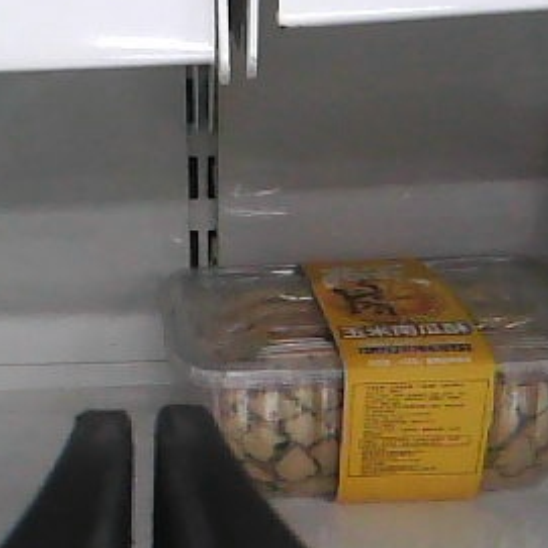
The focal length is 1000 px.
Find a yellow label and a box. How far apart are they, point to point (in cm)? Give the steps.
Yellow label: at (413, 346), depth ≈ 50.1 cm
Box: at (247, 334), depth ≈ 53.7 cm
Gap across the image ≈ 7.9 cm
Depth gap = 53.7 − 50.1 = 3.6 cm
Straight-line distance = √(gap across the image² + depth gap²) = √(7.9² + 3.6²) = 8.7 cm
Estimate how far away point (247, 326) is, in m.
0.548
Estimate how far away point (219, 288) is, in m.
0.609
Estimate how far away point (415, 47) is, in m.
0.599
